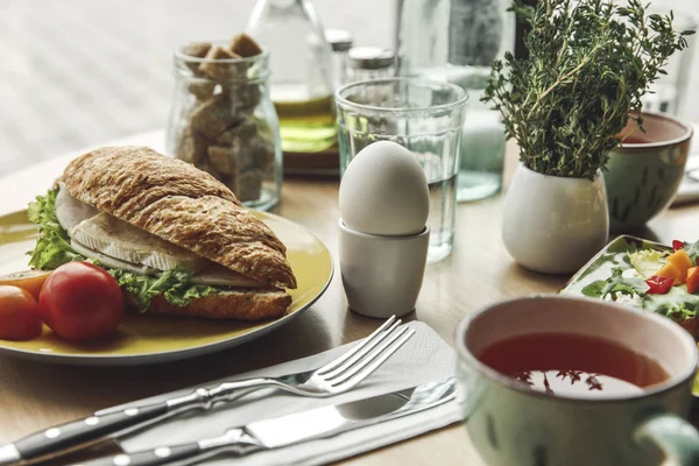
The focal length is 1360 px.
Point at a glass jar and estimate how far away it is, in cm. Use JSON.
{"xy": [227, 122], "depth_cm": 87.9}
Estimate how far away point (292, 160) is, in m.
0.966
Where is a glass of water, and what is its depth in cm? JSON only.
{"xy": [415, 132], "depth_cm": 82.1}
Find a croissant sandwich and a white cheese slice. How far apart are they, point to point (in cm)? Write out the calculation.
Croissant sandwich: pixel (162, 235), depth ≈ 72.2 cm
White cheese slice: pixel (133, 244), depth ≈ 74.3 cm
Gap across the image ≈ 1.9 cm
Depth gap = 74.3 - 72.2 = 2.1 cm
Straight-line distance = √(gap across the image² + depth gap²) = √(1.9² + 2.1²) = 2.8 cm
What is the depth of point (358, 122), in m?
0.816
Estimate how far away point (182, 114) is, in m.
0.887
